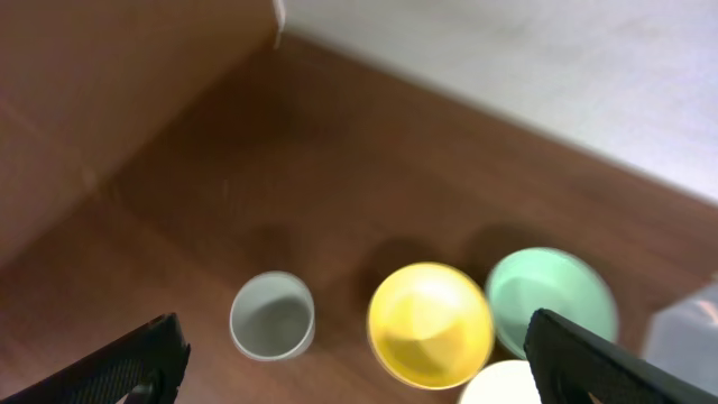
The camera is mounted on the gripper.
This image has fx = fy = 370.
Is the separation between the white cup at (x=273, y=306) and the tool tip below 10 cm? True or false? False
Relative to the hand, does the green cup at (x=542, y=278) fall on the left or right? Right
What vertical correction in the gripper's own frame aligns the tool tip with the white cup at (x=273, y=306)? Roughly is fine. 20 cm down
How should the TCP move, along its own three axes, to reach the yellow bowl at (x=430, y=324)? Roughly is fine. 8 cm to the right, then 22 cm down, then 23 cm forward
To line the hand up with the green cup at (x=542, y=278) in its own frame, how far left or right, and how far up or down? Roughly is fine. 21 cm to the right, then 19 cm down
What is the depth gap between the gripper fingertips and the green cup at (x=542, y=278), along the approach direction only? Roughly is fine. 26 cm
